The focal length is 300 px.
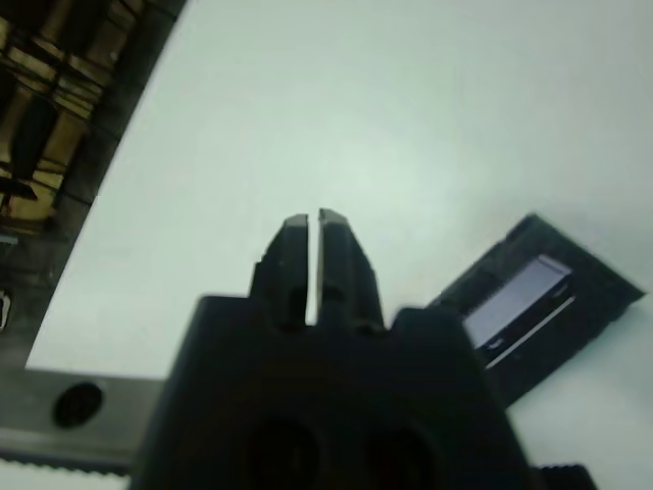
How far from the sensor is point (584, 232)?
0.160m

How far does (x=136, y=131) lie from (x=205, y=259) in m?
0.224

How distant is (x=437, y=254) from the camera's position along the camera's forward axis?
0.190 m

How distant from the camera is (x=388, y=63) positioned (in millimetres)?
229

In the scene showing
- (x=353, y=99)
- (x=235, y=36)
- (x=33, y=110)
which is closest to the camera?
(x=353, y=99)

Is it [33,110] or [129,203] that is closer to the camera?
[129,203]

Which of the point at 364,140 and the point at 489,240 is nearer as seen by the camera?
the point at 489,240

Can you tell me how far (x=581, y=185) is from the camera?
0.532 ft

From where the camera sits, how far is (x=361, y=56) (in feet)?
0.791

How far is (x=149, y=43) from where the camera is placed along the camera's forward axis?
2035mm

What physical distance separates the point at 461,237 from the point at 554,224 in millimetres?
47

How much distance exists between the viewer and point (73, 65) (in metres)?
1.930

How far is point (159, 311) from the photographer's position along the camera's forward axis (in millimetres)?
305

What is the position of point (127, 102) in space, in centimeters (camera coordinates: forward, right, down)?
(205.2, -126.5, -99.2)

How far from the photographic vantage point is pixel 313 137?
25.0 cm

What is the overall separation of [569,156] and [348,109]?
0.485 feet

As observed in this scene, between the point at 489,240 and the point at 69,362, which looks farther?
the point at 69,362

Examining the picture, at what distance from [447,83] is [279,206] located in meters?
0.152

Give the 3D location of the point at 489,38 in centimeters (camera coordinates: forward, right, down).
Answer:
(19.7, 11.8, -13.9)

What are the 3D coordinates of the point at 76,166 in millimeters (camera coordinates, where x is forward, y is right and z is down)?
(2191, -1728, -589)

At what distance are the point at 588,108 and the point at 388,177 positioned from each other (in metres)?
0.116

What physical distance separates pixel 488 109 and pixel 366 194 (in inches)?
3.61

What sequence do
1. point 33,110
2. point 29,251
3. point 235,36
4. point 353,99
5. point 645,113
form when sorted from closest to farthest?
1. point 645,113
2. point 353,99
3. point 235,36
4. point 33,110
5. point 29,251
